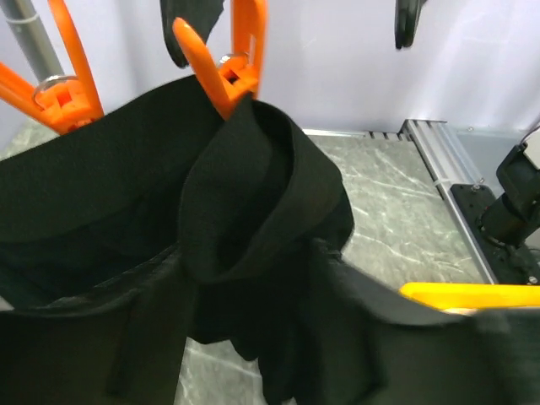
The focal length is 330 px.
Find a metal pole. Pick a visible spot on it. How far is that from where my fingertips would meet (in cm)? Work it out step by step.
Where the fingertips would meet: at (255, 243), depth ≈ 14.9 cm
Metal pole: at (25, 23), depth ≈ 25.6 cm
Ahead = object depth − fingertip depth = 25.6 − 14.9 = 10.7 cm
Right of the fingertips ≈ -18.4 cm
Down from the fingertips ≈ -16.0 cm
Total distance = √(ahead² + right² + down²) = √(10.7² + (-18.4)² + (-16.0)²) = 26.6 cm
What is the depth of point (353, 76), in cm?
60.6
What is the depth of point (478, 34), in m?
0.560
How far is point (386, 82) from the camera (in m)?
0.619
